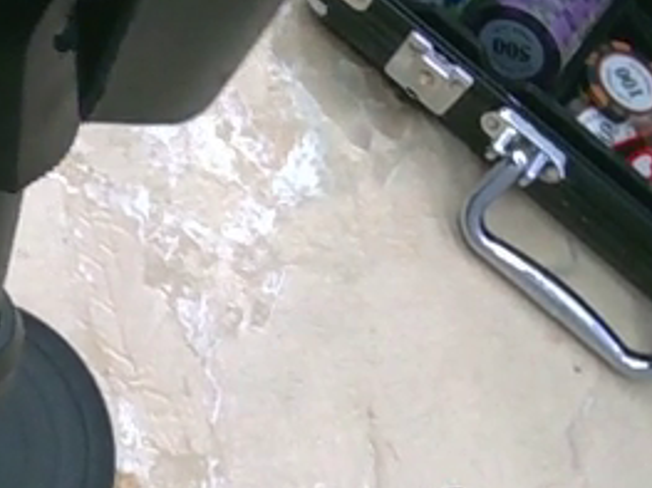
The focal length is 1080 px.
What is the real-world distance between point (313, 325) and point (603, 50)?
17.2 centimetres

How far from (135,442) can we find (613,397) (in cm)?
18.7

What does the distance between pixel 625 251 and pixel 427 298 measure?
8.0 centimetres

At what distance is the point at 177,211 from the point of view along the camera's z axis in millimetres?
386

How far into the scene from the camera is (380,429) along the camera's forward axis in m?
0.38

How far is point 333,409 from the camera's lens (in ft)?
1.25

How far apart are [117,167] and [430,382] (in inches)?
5.38

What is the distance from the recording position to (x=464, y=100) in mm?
415

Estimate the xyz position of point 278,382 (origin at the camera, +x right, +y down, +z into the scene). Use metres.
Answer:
(-0.017, 0.049, 0.376)

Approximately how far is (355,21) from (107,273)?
0.13m

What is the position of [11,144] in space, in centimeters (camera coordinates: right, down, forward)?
(-3.2, -1.0, 10.9)

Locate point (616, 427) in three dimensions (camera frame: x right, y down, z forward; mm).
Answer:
(107, 70, 420)

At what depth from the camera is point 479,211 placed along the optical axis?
41.6 centimetres

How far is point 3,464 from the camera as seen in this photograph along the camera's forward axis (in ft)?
1.03

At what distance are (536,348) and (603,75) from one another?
0.12 metres

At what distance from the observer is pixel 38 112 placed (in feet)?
0.35

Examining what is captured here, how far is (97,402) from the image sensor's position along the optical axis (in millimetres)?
339

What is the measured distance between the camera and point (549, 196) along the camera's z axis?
43.2 cm

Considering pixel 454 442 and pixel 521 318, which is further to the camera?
pixel 521 318
